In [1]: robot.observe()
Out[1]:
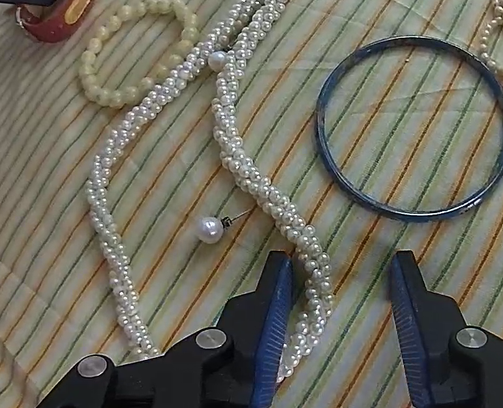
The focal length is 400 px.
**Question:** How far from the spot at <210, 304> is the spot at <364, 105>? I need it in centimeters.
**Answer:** 8.4 cm

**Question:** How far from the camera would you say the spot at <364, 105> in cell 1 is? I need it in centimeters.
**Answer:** 13.0 cm

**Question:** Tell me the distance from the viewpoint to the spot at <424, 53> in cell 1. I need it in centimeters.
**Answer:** 13.0 cm

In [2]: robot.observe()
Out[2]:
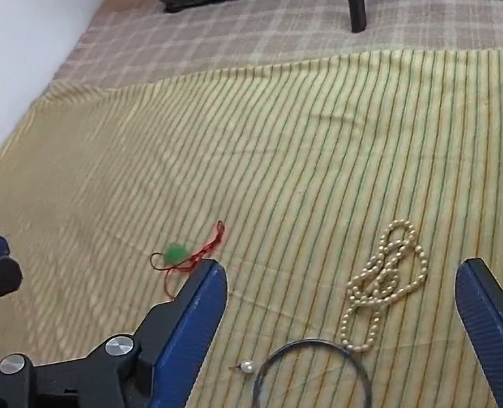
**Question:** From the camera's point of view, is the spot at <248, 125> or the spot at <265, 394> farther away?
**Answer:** The spot at <248, 125>

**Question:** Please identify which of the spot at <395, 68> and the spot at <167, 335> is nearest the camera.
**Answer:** The spot at <167, 335>

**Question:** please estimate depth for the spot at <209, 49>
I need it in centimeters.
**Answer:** 42.8 cm

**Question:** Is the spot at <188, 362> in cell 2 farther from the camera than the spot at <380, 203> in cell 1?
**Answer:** No

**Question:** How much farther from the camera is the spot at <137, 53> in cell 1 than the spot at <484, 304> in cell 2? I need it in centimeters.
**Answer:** 8.1 cm

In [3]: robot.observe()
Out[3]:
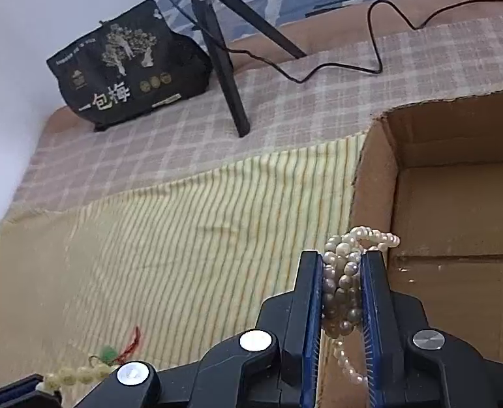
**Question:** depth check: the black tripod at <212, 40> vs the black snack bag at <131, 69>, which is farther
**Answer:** The black snack bag

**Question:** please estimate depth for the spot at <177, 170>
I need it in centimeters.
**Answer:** 45.0 cm

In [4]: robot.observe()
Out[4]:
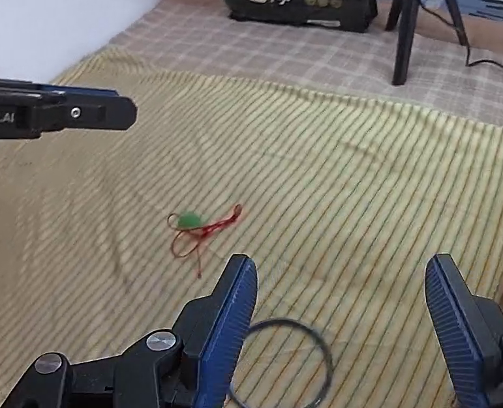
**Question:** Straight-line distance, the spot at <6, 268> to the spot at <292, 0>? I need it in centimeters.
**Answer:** 48.9 cm

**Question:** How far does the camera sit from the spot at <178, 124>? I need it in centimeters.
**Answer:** 42.6 cm

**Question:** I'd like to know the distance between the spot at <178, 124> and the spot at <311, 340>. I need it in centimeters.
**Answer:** 27.3 cm

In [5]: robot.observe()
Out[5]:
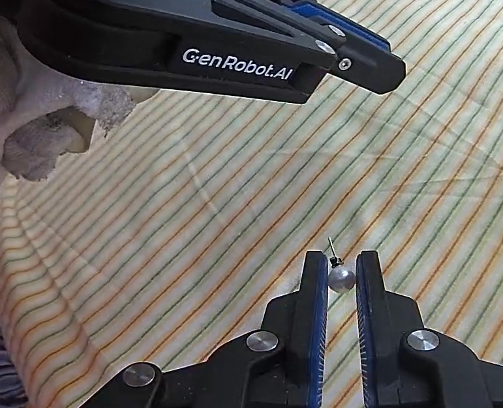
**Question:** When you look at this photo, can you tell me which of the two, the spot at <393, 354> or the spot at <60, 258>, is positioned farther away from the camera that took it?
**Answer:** The spot at <60, 258>

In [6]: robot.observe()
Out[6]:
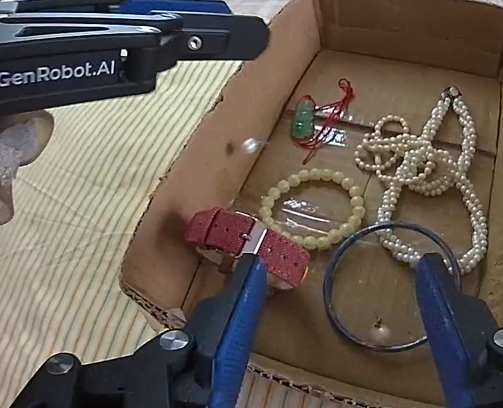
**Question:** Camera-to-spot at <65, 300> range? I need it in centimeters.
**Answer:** 25.6 cm

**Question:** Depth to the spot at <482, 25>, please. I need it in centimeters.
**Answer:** 22.9 cm

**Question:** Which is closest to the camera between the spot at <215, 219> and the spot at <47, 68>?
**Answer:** The spot at <47, 68>

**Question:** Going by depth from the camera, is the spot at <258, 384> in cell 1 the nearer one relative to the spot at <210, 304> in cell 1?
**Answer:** Yes

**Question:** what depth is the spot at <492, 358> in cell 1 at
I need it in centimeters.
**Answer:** 6.5 cm

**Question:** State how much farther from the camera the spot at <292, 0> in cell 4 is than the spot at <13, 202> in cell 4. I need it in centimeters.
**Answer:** 10.3 cm

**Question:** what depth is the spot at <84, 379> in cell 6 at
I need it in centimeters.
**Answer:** 7.9 cm

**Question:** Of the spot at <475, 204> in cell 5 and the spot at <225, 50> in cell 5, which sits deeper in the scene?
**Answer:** The spot at <475, 204> in cell 5

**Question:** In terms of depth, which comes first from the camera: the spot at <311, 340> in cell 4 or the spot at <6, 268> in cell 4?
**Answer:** The spot at <311, 340> in cell 4

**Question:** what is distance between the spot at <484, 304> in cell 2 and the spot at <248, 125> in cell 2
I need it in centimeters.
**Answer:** 27.6 cm

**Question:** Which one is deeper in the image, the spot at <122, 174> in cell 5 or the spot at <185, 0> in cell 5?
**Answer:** The spot at <122, 174> in cell 5

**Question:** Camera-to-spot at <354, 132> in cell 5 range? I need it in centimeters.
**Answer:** 20.3 cm

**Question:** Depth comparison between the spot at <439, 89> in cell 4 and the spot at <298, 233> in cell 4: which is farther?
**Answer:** The spot at <439, 89> in cell 4

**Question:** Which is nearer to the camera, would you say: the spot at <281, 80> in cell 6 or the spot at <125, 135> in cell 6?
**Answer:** The spot at <281, 80> in cell 6

